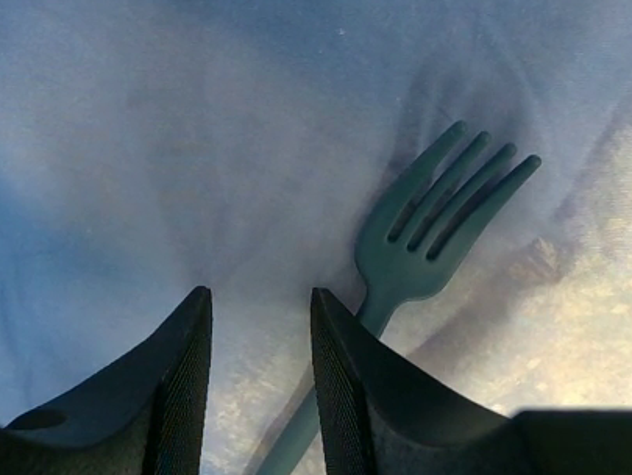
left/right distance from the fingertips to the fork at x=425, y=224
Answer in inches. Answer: right by 1.4 inches
